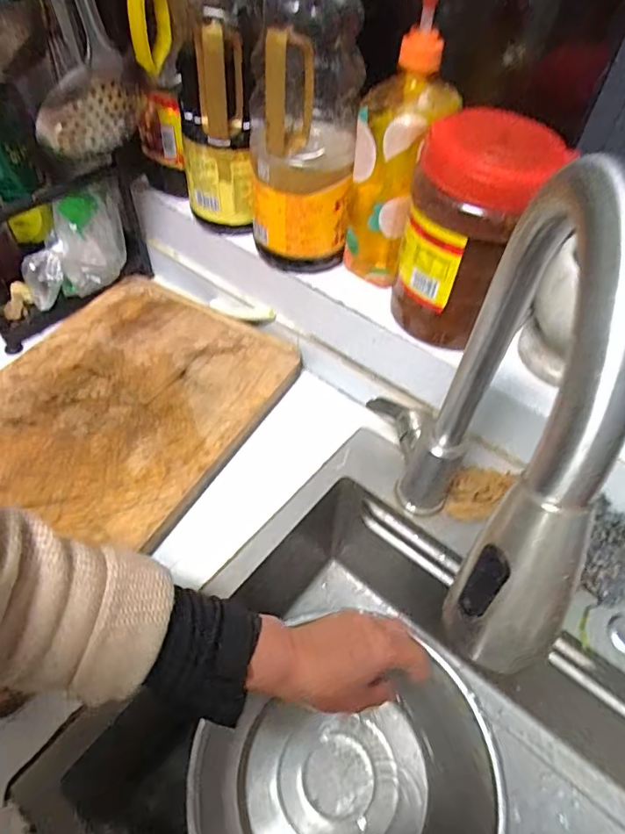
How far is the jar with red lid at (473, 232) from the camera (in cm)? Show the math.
Opposite edges: (524, 116), (402, 330)
Actual size ≈ 22.7 cm
Apparent size = √((524 - 402)² + (330 - 116)²) = 246 px
Focal length ≈ 510 px
Depth = focal length × actual size / apparent size = 510 × 22.7 / 246 = 47.1 cm
